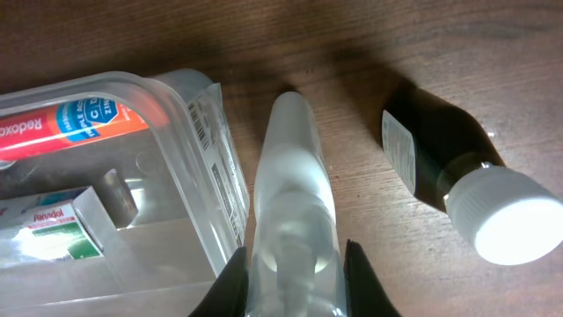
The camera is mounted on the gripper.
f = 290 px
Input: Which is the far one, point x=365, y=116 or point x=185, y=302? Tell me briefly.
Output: My answer is point x=365, y=116.
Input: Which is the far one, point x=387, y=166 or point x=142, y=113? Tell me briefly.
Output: My answer is point x=387, y=166.
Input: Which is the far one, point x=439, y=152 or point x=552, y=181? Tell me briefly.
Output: My answer is point x=552, y=181.
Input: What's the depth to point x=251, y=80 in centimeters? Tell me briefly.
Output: It's 18.5 cm away.
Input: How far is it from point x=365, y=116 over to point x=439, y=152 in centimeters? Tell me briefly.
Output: Roughly 7.6 cm.
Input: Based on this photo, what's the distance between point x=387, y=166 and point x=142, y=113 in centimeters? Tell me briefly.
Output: roughly 17.0 cm
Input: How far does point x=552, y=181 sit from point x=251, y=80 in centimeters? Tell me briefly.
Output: 22.7 cm
